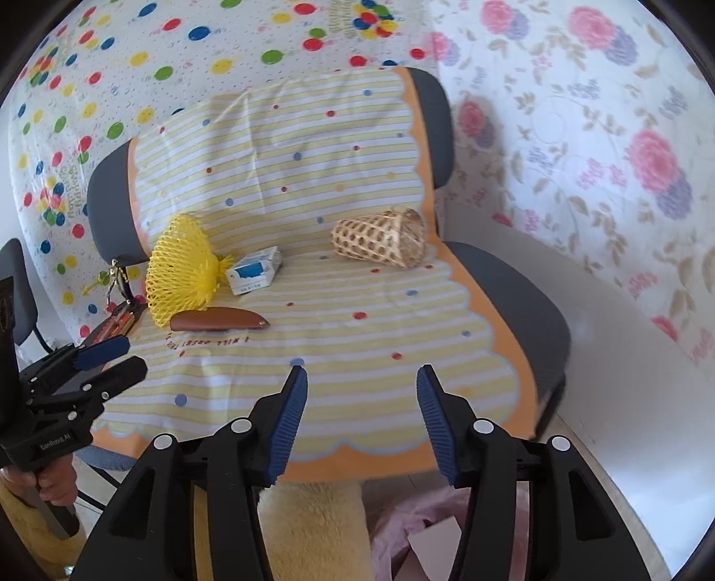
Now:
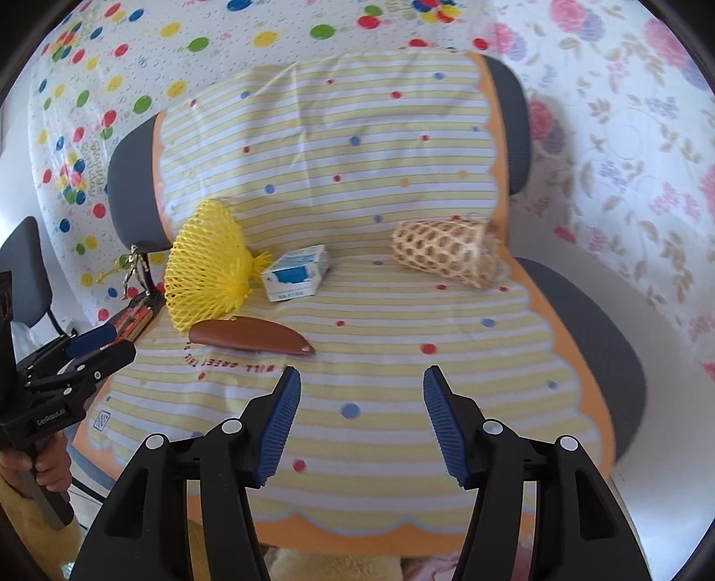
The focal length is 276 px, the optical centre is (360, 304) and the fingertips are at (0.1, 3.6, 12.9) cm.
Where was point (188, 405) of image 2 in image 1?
[172, 376]
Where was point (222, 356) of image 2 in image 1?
[198, 337]
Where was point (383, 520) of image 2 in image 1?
[323, 444]
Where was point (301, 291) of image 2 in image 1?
[259, 283]
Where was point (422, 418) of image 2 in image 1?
[354, 364]
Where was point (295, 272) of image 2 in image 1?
[253, 268]
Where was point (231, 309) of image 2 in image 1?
[202, 303]
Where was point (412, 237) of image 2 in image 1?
[346, 231]
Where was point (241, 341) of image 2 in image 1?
[212, 323]
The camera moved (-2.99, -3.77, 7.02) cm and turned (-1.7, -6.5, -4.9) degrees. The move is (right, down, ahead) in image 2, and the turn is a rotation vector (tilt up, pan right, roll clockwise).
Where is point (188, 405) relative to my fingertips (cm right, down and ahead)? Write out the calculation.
In image 1: (172, 376)
Lens distortion: too large to triangulate
Depth ≈ 21.1 cm
Right of the camera ≈ -16.2 cm
Down from the camera ≈ 9.5 cm
From the fingertips = (right, down, depth) - fingertips = (-16.2, 9.5, 21.1) - (0.1, 3.6, 12.9) = (-16.3, 5.9, 8.2) cm
Between the fingers? no
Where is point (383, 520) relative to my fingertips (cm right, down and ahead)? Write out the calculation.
In image 1: (323, 444)
Lens distortion: too large to triangulate
Depth ≈ 14.3 cm
Right of the camera ≈ 1.6 cm
Down from the camera ≈ 14.5 cm
From the fingertips = (right, down, depth) - fingertips = (1.6, 14.5, 14.3) - (0.1, 3.6, 12.9) = (1.5, 10.9, 1.4) cm
Between the fingers? no
